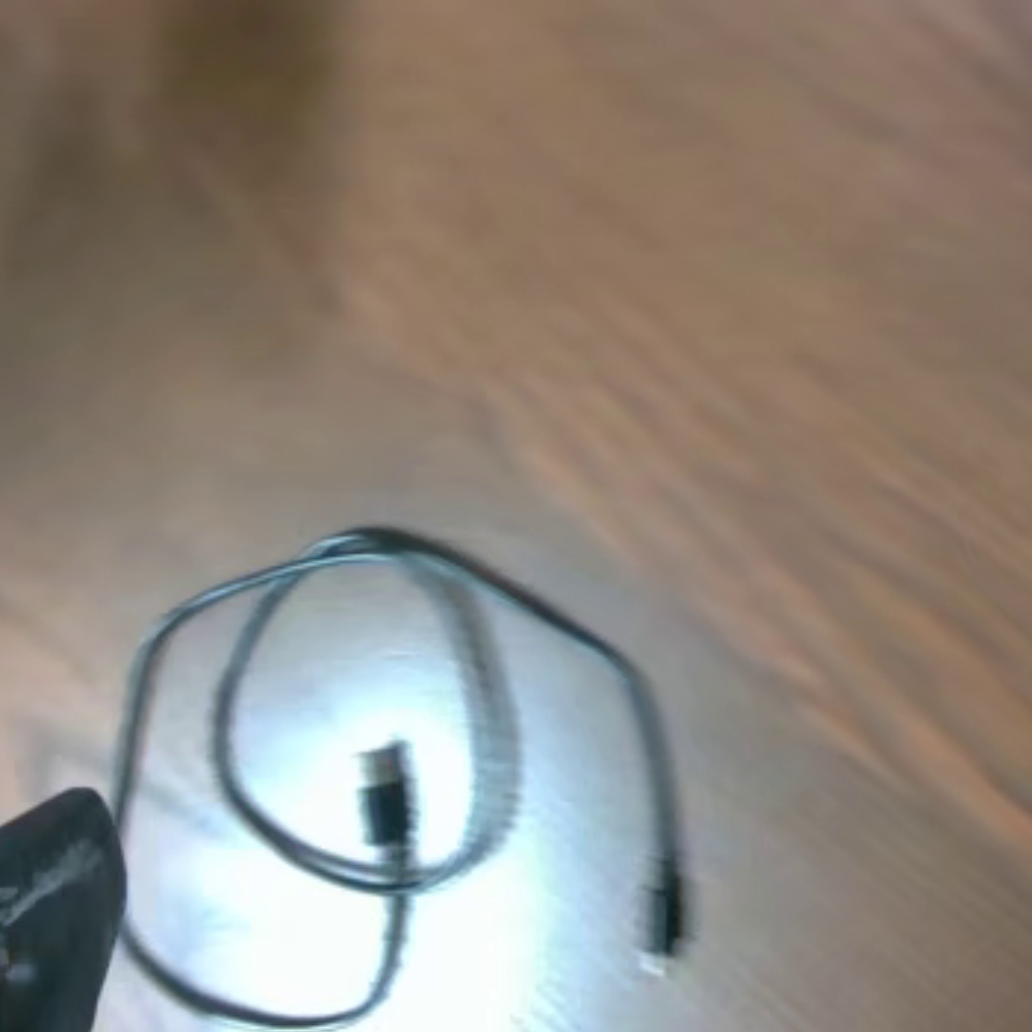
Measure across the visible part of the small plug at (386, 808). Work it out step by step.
True size ≈ 3.8 cm
Opposite edges: (386, 744), (386, 847)
Size in the image = 847 − 744 = 103 px
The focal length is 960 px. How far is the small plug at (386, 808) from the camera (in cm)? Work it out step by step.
Depth = focal length × true size / size in the image = 960 × 3.8 / 103 = 35.4 cm
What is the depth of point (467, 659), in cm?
35.3
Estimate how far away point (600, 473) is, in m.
0.347
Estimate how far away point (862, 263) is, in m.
0.330
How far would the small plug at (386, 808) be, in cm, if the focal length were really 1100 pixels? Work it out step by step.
Depth = focal length × true size / size in the image = 1100 × 3.8 / 103 = 40.6 cm
